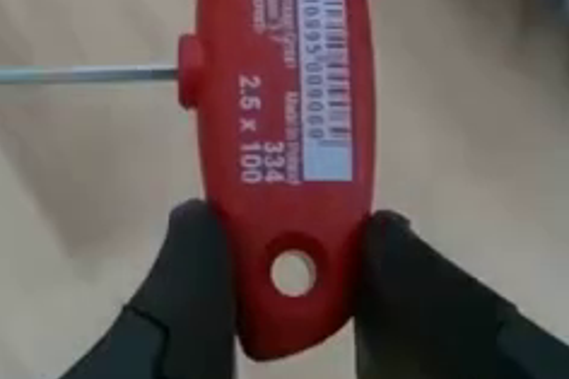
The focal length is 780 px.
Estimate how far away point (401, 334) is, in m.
0.078
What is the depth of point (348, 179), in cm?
9.5
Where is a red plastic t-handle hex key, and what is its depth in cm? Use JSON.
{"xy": [285, 63], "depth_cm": 9.8}
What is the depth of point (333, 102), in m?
0.097
